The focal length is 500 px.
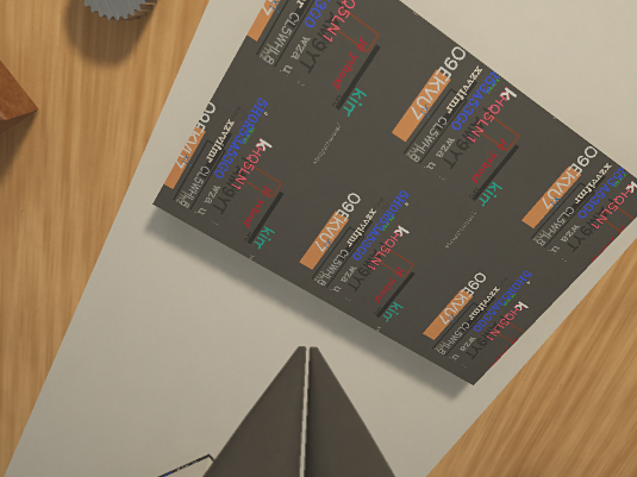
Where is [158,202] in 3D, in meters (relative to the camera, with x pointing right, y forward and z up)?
(-0.089, 0.281, 0.020)

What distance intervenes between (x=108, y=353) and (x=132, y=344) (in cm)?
1.9

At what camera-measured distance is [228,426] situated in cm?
36.9

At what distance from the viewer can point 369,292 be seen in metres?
0.304

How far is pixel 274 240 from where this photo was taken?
11.43 inches

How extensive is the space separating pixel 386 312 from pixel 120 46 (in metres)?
0.212

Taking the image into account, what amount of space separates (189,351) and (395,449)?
17.0 cm

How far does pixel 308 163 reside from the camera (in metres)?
0.272

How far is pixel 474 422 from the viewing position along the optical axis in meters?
0.368

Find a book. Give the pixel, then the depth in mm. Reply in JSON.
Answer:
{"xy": [394, 171], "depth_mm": 273}

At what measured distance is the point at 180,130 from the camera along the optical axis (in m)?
0.281

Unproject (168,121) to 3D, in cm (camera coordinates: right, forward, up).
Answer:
(-8.4, 27.9, 6.5)

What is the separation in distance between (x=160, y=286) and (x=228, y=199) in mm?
84

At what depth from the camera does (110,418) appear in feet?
1.201

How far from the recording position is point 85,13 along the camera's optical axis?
10.11 inches
